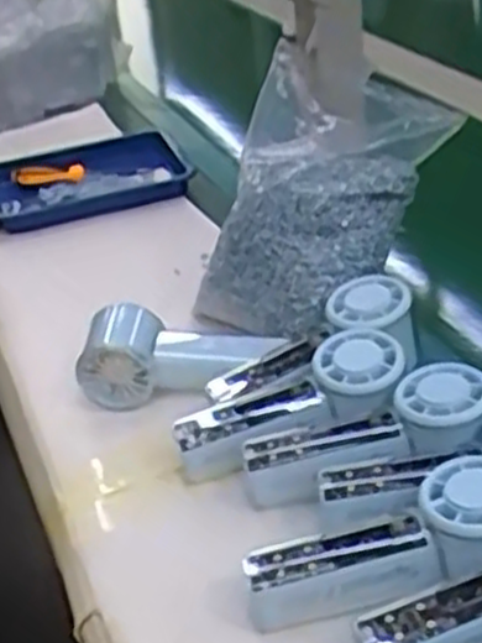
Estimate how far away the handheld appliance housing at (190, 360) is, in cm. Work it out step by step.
Edges: (92, 316), (260, 357)
Physical size ≈ 12.5 cm
Size in pixels = √((260 - 92)² + (357 - 316)²) = 173 px
Focal length ≈ 980 px
Depth = focal length × physical size / size in pixels = 980 × 12.5 / 173 = 70.8 cm
